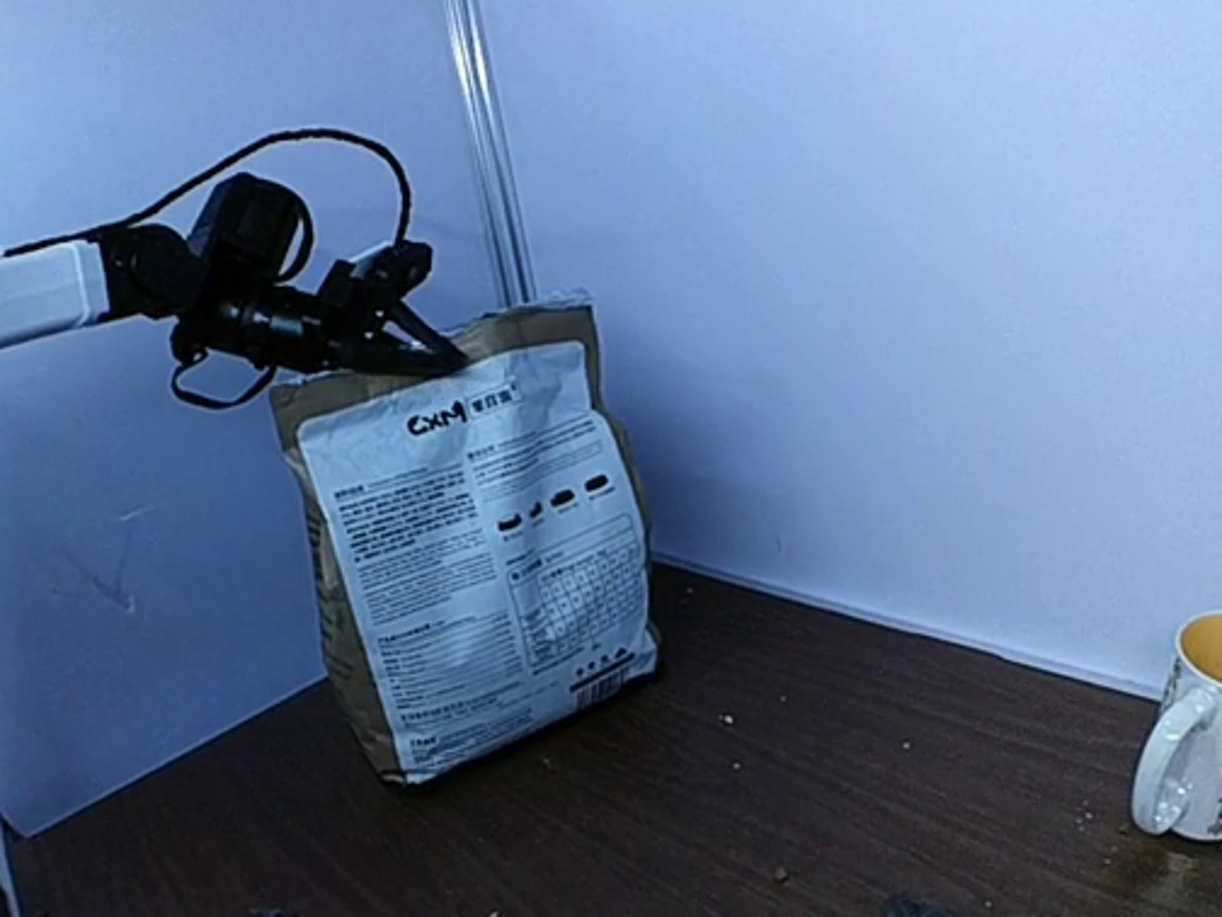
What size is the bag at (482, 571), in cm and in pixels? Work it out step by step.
True span ~ 26.7 cm
Endpoints: (428, 382), (528, 732)
Span in pixels = sqrt((528 - 428)**2 + (732 - 382)**2) = 364 px
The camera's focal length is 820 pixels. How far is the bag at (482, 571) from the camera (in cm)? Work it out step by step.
Distance from the camera = focal length * true span / span in pixels = 820 * 26.7 / 364 = 60.1 cm
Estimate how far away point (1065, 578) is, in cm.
57.0
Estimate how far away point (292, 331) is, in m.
0.52
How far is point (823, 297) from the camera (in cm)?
65.0
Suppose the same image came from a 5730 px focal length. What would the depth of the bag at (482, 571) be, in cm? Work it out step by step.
Distance from the camera = focal length * true span / span in pixels = 5730 * 26.7 / 364 = 420.3 cm
